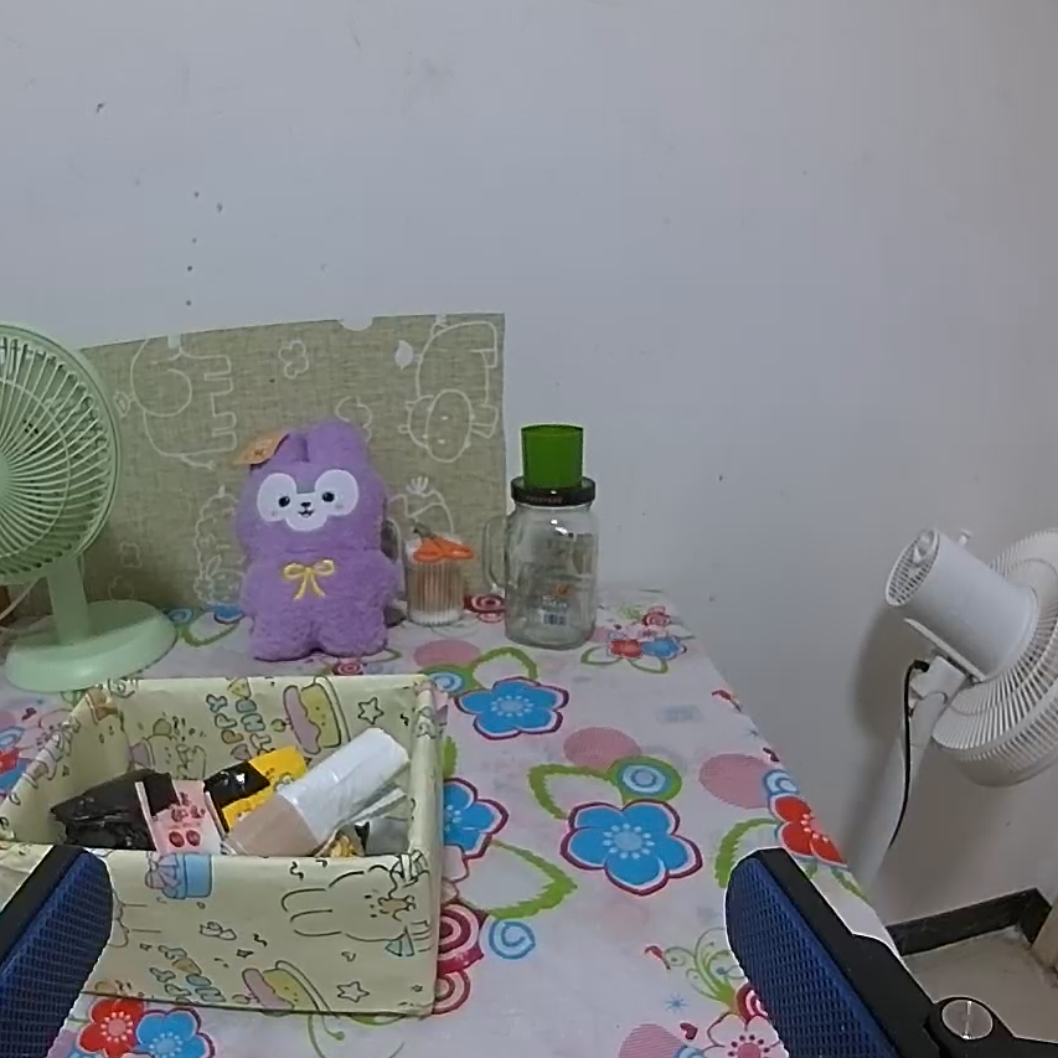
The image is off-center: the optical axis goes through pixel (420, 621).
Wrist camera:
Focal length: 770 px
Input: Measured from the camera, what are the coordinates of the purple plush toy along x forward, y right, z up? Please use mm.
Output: (641, -80, 53)
